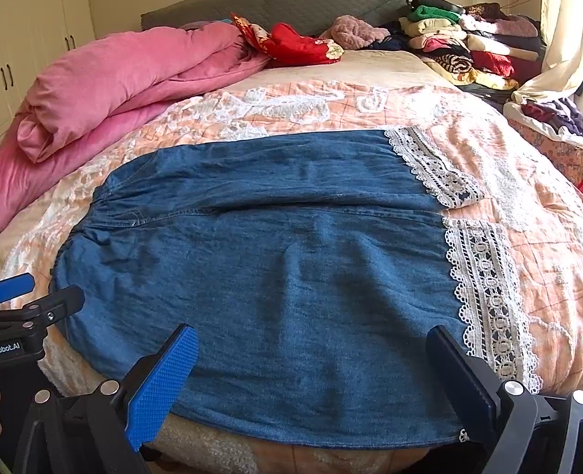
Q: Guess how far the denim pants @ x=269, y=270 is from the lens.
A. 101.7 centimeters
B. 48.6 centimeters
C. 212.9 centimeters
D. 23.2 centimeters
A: D. 23.2 centimeters
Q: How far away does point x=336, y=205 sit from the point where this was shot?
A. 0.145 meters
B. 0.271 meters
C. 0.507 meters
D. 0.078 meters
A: B. 0.271 meters
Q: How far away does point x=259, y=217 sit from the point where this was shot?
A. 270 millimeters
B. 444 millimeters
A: A. 270 millimeters
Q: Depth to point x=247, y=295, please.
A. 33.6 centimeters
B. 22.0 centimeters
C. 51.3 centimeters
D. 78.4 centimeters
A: B. 22.0 centimeters
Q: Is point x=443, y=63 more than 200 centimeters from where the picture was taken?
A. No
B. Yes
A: A. No
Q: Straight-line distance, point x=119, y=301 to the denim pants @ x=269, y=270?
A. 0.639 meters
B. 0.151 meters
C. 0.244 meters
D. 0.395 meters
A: B. 0.151 meters
